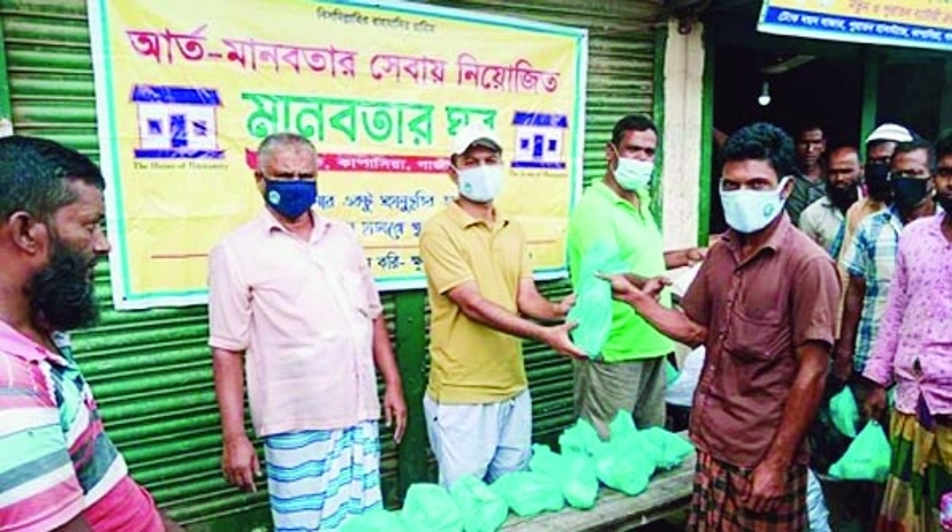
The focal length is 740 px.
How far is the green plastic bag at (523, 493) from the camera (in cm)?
266.8
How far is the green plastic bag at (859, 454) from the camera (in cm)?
324.4
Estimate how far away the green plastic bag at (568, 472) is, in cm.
280.9
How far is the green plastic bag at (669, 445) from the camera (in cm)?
311.5
